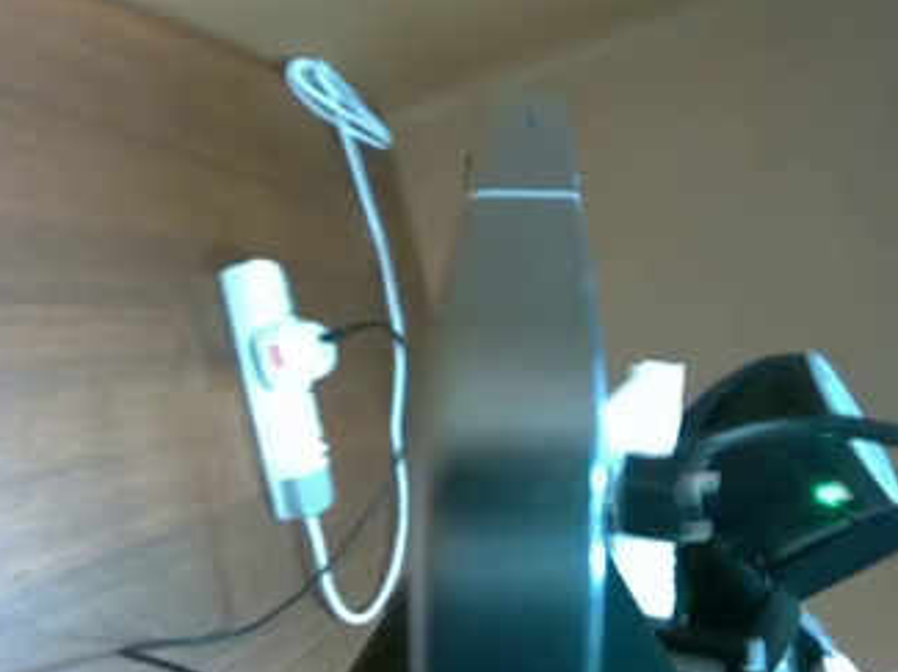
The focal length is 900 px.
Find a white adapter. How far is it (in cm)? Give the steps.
Pixel: (285, 355)
Opposite edges: (263, 260), (323, 510)
Apparent size = √((323 − 263)² + (510 − 260)²) = 257 px
Real size ≈ 20.5 cm
Distance = focal length × real size / apparent size = 900 × 20.5 / 257 = 71.8 cm
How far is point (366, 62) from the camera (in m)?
0.952
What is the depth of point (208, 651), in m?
0.570
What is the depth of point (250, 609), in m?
0.619
